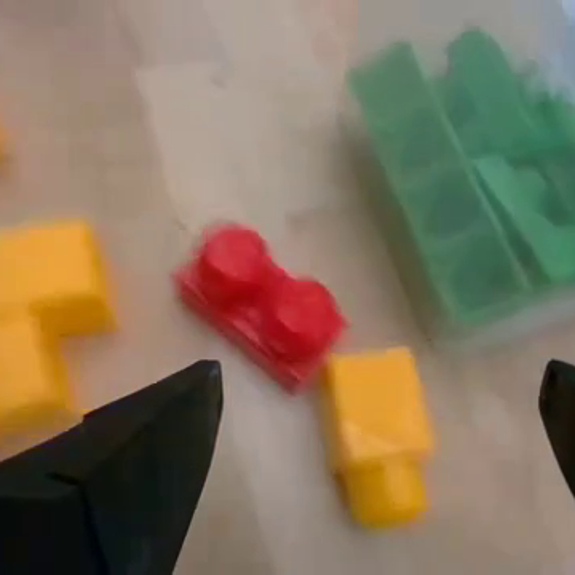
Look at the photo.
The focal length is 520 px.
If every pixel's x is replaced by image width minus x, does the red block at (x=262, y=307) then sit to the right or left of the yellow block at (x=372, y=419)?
right
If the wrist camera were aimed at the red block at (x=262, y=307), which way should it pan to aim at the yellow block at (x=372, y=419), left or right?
right
